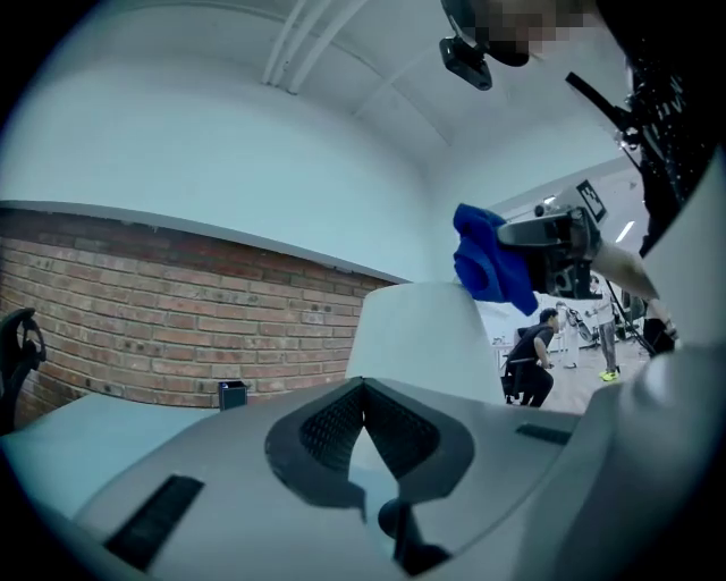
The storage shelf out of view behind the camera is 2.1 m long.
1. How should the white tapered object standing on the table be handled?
Hold it gently by its sides and keep it upright so it doesn't tip or get dented.
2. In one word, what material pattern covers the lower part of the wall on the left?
Brick
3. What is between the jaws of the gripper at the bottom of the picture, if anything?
Nothing, it's empty
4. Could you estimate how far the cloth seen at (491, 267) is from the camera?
15.5 cm.
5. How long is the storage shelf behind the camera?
2.1 m
